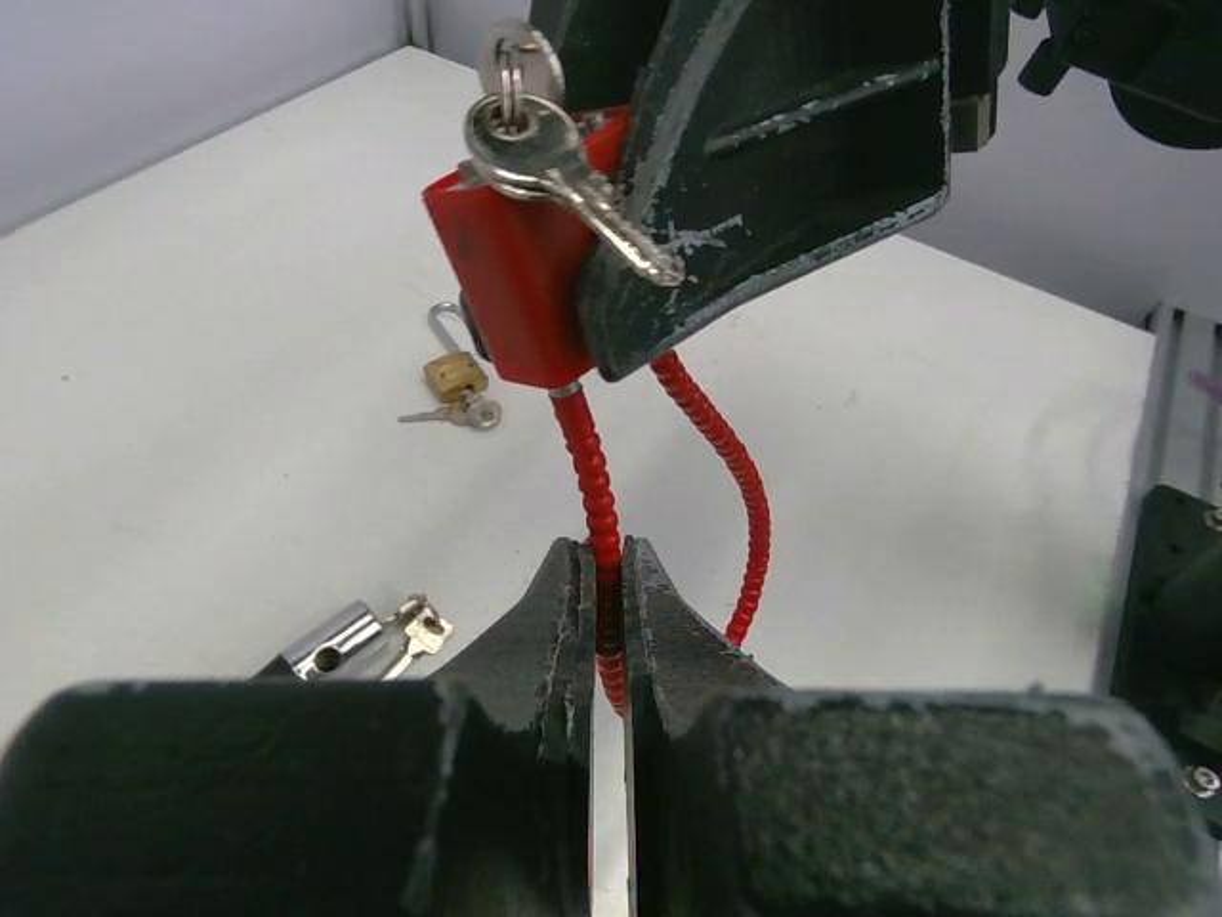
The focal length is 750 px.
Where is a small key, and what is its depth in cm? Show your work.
Pixel: (531, 163)
Opposite edges: (481, 101), (665, 285)
Apparent span = sqrt((665 - 481)^2 + (285 - 101)^2) = 260 px
Actual span: about 3.4 cm
Distance = focal length * actual span / apparent span = 750 * 3.4 / 260 = 9.8 cm
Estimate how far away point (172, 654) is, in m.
0.331
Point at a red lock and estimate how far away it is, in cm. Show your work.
Pixel: (516, 253)
Opposite edges: (497, 191), (576, 380)
Apparent span = sqrt((576 - 497)^2 + (380 - 191)^2) = 205 px
Actual span: about 2.8 cm
Distance = focal length * actual span / apparent span = 750 * 2.8 / 205 = 10.2 cm
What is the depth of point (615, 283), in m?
0.102
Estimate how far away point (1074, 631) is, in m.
0.380
